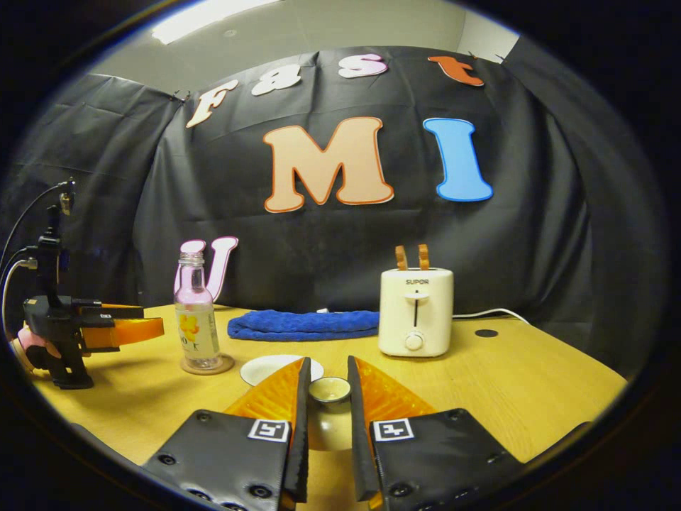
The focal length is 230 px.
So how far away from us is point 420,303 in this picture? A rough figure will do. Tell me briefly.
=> From the lens, point 420,303 is about 13 inches away.
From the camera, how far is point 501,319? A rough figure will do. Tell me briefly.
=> The estimated depth of point 501,319 from the camera is 20 inches.
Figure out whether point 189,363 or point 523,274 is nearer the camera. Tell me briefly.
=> Of point 523,274 and point 189,363, the one in front from the camera's view is point 189,363.
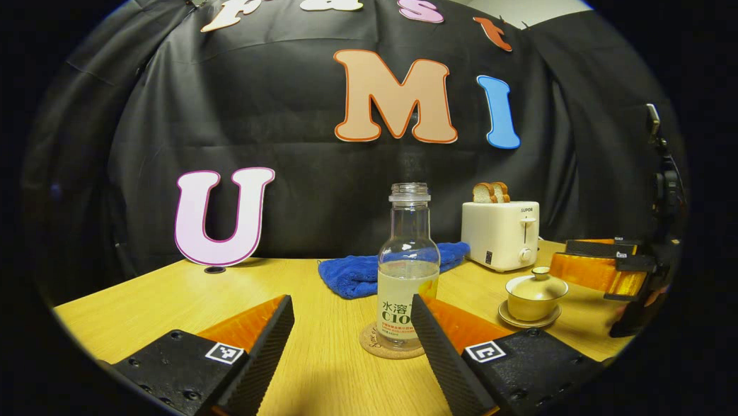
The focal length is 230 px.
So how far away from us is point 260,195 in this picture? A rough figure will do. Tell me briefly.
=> From the lens, point 260,195 is about 21 inches away.
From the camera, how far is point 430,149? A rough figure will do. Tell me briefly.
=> The estimated depth of point 430,149 from the camera is 24 inches.
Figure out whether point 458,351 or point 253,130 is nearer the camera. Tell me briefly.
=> Of point 253,130 and point 458,351, the one in front from the camera's view is point 458,351.
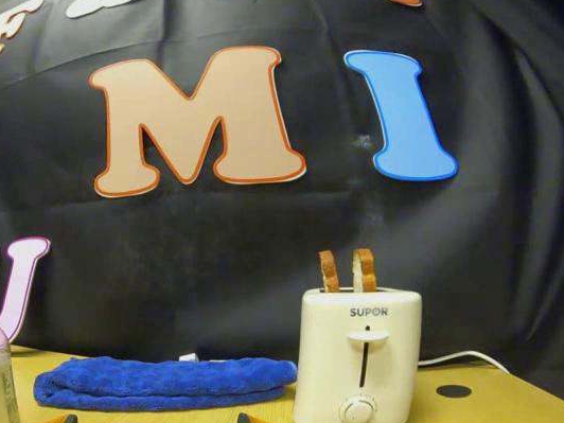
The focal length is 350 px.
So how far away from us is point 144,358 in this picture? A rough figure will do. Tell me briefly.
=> From the lens, point 144,358 is about 22 inches away.
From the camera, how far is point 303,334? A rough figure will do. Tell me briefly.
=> The estimated depth of point 303,334 from the camera is 13 inches.
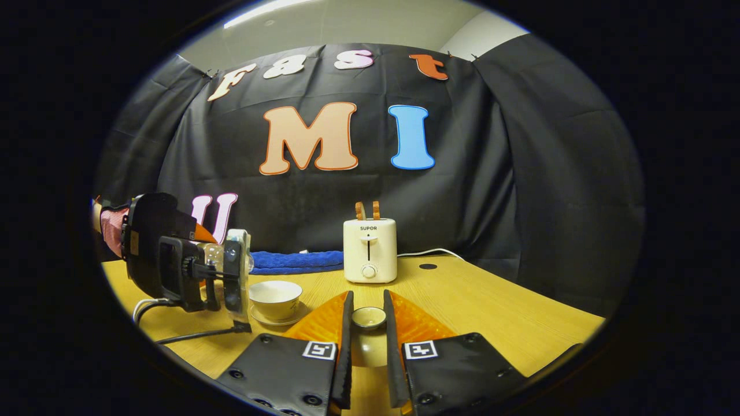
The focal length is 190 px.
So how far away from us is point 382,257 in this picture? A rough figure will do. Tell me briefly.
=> From the lens, point 382,257 is about 16 inches away.
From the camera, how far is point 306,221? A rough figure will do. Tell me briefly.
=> The estimated depth of point 306,221 from the camera is 27 inches.
